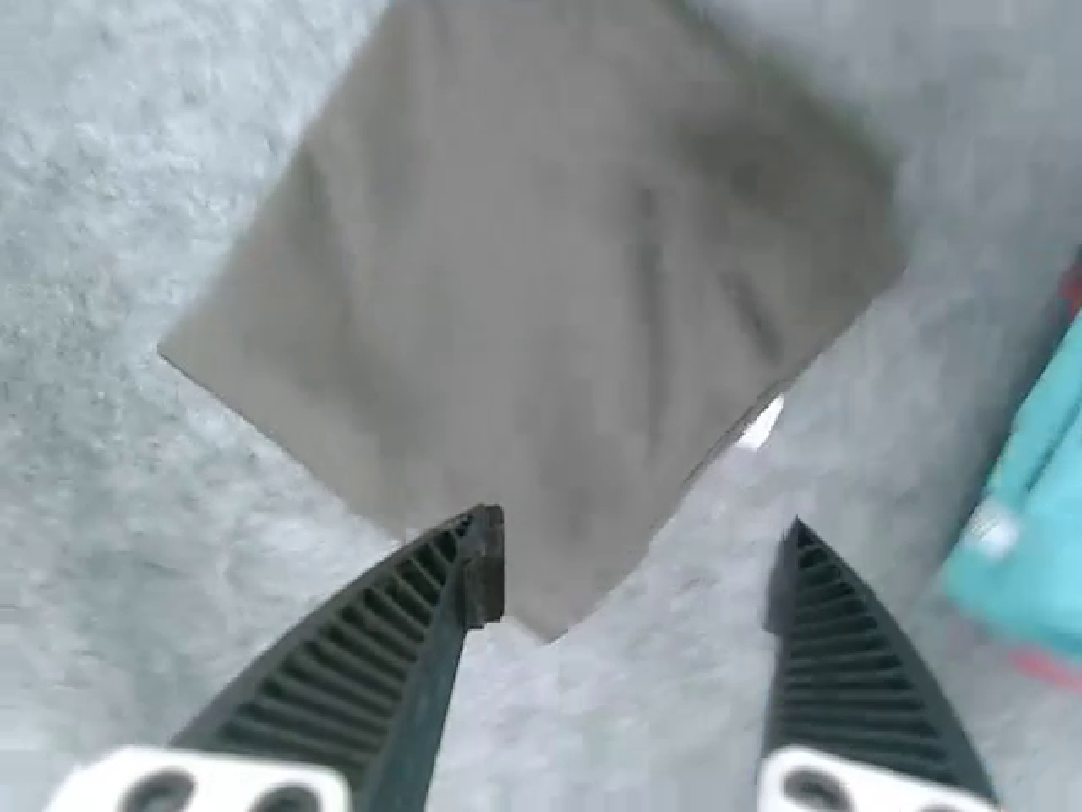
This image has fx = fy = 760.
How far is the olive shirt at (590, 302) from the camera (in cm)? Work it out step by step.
Actual span ≈ 16.4 cm
Opposite edges: (319, 113), (753, 416)
Span in the image = √((753 − 319)² + (416 − 113)²) = 529 px
Distance = focal length × actual span / span in the image = 760 × 16.4 / 529 = 23.6 cm
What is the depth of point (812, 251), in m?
0.226
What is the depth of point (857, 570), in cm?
24.8
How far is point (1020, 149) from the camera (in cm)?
21.4
